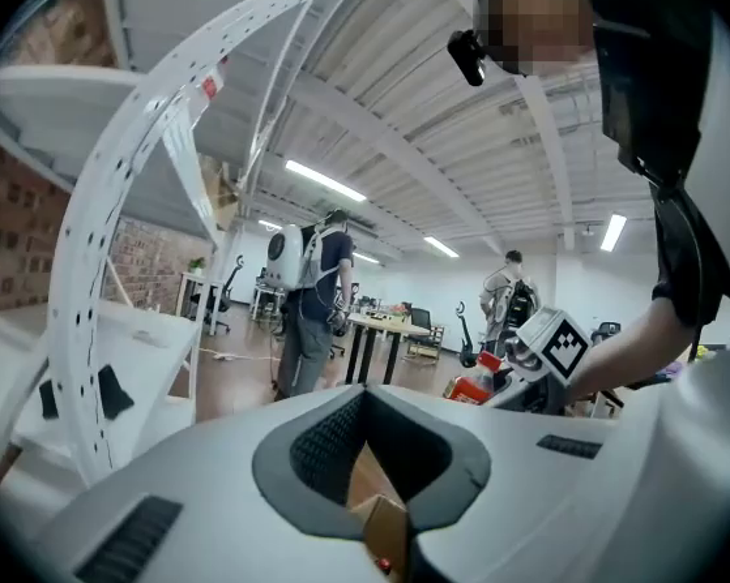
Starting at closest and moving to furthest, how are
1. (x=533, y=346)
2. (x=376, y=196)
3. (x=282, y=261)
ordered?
1. (x=533, y=346)
2. (x=282, y=261)
3. (x=376, y=196)

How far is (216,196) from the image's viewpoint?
20.41 inches

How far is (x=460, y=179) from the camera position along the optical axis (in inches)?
101.14

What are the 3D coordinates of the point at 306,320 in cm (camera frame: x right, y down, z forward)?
(-35.6, 17.6, 117.1)

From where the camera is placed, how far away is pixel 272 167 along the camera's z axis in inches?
107.62

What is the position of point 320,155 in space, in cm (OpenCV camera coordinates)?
(-69.8, -210.4, 264.5)

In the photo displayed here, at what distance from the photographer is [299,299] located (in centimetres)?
119.2

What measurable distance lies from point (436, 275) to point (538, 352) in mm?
5211

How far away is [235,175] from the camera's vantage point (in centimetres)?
299.0

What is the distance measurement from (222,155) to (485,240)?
442.8 cm

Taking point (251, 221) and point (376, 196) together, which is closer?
point (376, 196)

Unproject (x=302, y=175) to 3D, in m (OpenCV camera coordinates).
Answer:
(-1.089, -1.997, 3.007)

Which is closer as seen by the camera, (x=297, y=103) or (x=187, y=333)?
(x=187, y=333)

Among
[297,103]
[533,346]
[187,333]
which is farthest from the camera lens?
[297,103]

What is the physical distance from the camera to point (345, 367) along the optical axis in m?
2.448

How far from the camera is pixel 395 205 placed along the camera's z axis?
3.767 meters

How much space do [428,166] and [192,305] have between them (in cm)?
404.0

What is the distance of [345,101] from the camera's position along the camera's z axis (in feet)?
5.137

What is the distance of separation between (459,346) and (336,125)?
5061 mm

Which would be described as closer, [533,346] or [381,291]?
[533,346]

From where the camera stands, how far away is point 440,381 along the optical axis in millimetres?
2568

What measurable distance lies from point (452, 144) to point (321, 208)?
3.190 meters

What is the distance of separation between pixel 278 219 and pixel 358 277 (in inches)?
100.16
